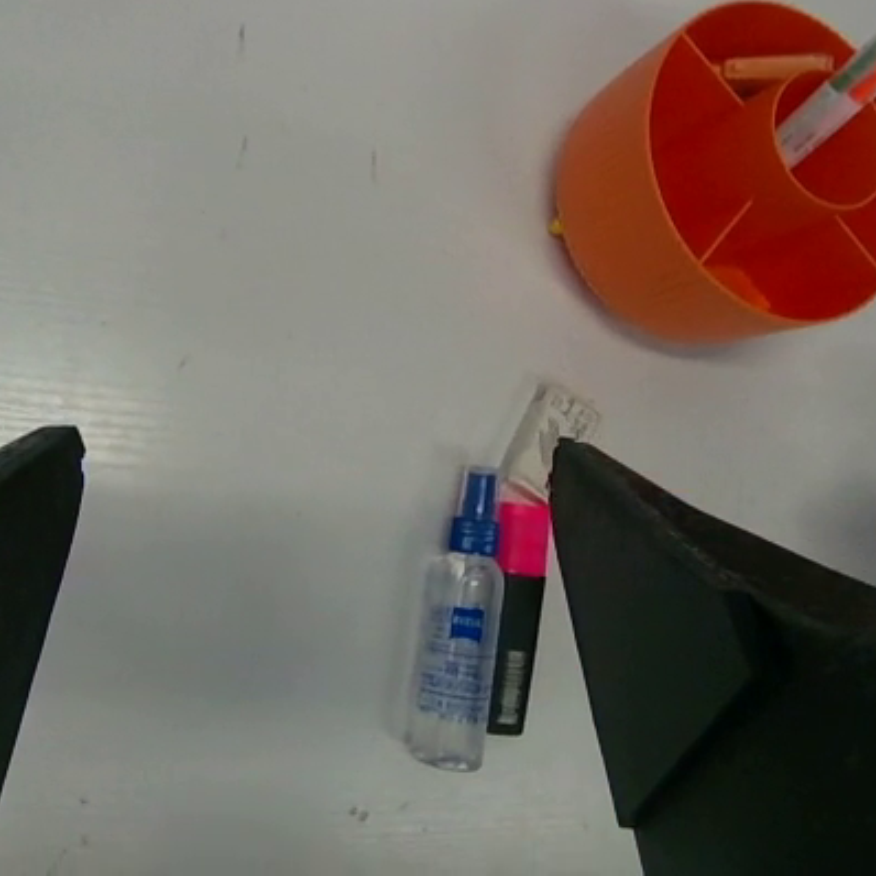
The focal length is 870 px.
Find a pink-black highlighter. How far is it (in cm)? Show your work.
Location: (524, 544)
Endpoints: (512, 733), (526, 502)
Size in the image = √((526 - 512)² + (733 - 502)²) = 231 px
True size ≈ 10.4 cm
Distance from the camera = focal length · true size / size in the image = 870 · 10.4 / 231 = 39.2 cm
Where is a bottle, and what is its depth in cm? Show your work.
Location: (445, 734)
Endpoints: (442, 766), (477, 469)
Size in the image = √((477 - 442)² + (766 - 469)²) = 299 px
True size ≈ 12.8 cm
Distance from the camera = focal length · true size / size in the image = 870 · 12.8 / 299 = 37.2 cm
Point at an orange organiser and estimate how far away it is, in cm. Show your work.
Location: (705, 238)
Endpoints: (643, 57), (829, 319)
Size in the image = √((829 - 643)² + (319 - 57)²) = 321 px
True size ≈ 14.8 cm
Distance from the camera = focal length · true size / size in the image = 870 · 14.8 / 321 = 40.1 cm
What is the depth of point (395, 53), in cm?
43.3
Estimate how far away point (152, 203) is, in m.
0.386
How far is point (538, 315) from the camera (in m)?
0.437
